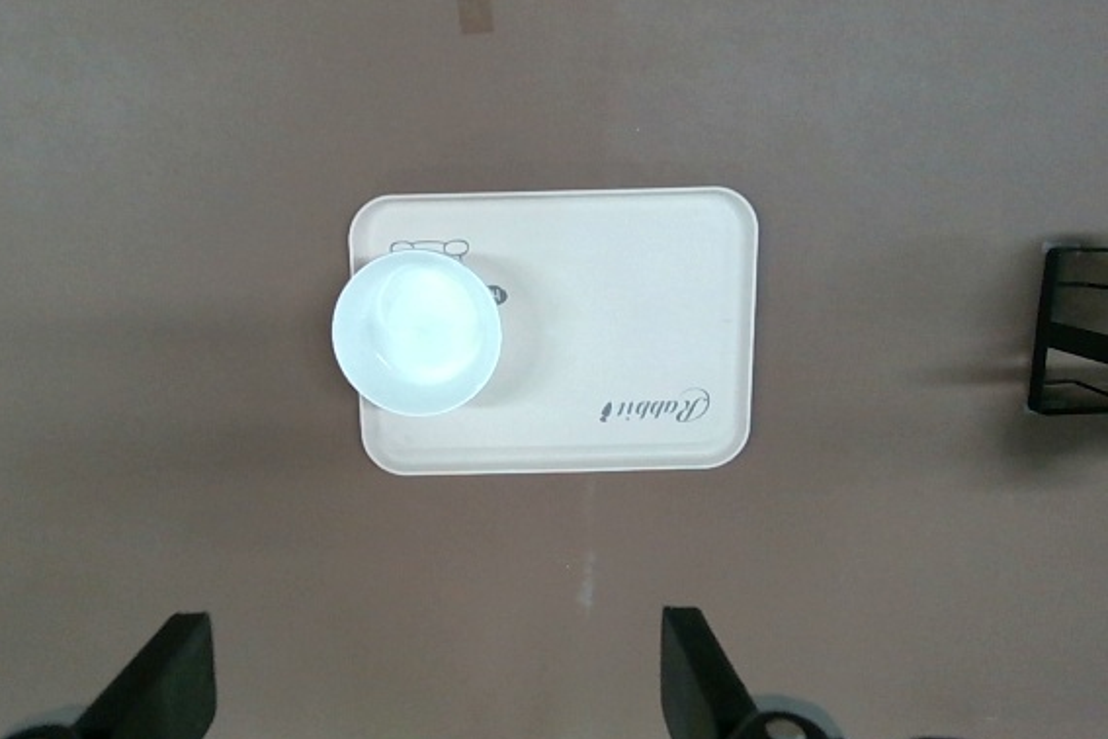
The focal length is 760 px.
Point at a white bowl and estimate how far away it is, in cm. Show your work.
Position in the image: (419, 335)
Edge pixels: (333, 332), (501, 332)
Size in pixels = 501 - 333 = 168 px
Actual size: about 12.0 cm
Distance from the camera = focal length * actual size / size in pixels = 760 * 12.0 / 168 = 54.3 cm
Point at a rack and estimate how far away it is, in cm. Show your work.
Position in the image: (1067, 329)
Edge pixels: (1066, 243), (1066, 415)
Size in pixels = 415 - 243 = 172 px
Actual size: about 13.3 cm
Distance from the camera = focal length * actual size / size in pixels = 760 * 13.3 / 172 = 58.8 cm
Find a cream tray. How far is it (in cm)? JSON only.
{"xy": [639, 292], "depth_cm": 58.2}
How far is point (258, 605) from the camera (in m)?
0.64
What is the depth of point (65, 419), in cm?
60.9
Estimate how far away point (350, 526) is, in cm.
62.5
